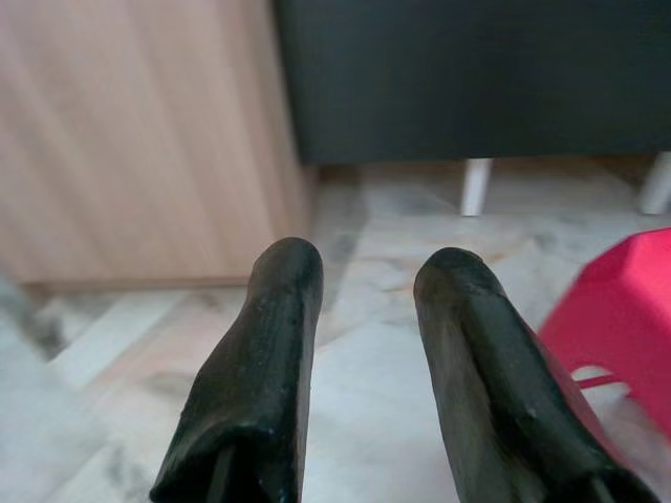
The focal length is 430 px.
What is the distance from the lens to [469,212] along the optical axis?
967mm

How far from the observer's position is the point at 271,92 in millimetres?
600

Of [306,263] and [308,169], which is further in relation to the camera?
[308,169]

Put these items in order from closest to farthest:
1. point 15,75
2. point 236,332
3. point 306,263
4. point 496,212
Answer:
point 236,332
point 306,263
point 15,75
point 496,212

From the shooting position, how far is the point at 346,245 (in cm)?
94.7

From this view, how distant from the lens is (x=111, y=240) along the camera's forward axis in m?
0.733

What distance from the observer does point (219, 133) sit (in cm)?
56.8

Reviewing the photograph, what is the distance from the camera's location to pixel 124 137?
57.9 centimetres

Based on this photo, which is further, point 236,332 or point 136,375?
point 136,375

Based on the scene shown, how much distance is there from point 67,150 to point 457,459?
690 mm

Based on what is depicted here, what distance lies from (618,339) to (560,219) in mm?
740

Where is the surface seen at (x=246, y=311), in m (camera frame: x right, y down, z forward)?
(-0.016, 0.010, 0.071)

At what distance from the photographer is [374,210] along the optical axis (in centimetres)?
102.4

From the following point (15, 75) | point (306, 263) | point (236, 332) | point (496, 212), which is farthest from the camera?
point (496, 212)

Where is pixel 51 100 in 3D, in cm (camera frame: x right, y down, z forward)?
(-37.6, -20.0, 54.3)

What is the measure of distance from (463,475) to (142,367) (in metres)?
0.810

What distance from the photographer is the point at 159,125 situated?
1.848 ft

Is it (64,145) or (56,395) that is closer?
(64,145)

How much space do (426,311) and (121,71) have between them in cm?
55.8

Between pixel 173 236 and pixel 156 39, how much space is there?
1.072 feet

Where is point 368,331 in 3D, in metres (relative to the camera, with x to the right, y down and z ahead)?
(0.052, 0.146, 0.791)

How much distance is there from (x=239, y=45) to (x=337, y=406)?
544mm

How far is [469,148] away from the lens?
78.3 cm
